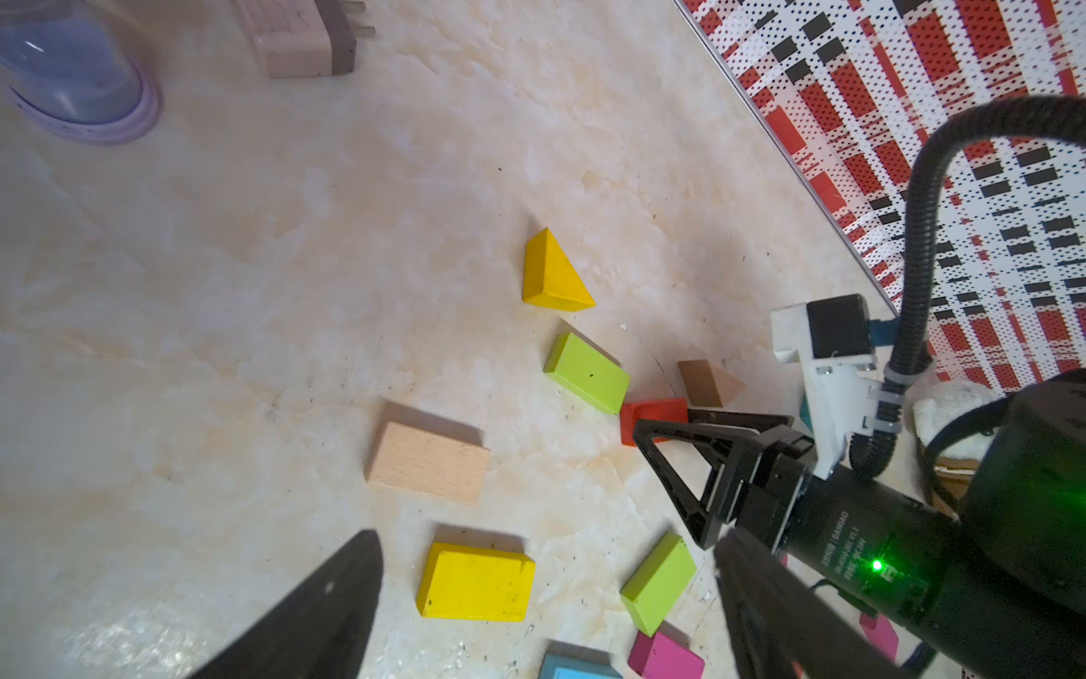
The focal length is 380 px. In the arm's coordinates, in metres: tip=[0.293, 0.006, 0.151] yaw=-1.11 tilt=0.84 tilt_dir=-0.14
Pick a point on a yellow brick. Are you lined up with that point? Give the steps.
Yellow brick: at (477, 583)
Spot straight below the gripper: (422, 480)
Error right in the image ~ 0.032 m
Error up in the image ~ -0.053 m
Image right, in the arm's axes = (cos(yaw), sin(yaw)) = (cos(-1.11), sin(-1.11)) = (0.445, -0.896)
Image up, in the arm's axes = (-sin(yaw), cos(yaw)) = (0.896, 0.445)
Move = error right * image right + error up * image up = 0.032 * (0.445, -0.896) + (-0.053) * (0.896, 0.445) = (-0.033, -0.052) m
Goal = tip + move = (0.293, 0.006) + (-0.033, -0.052) = (0.260, -0.046) m
Distance to move = sqrt((-0.033)**2 + (-0.052)**2) = 0.062 m
Lined up (within 0.02 m)? 0.062 >= 0.02, so no
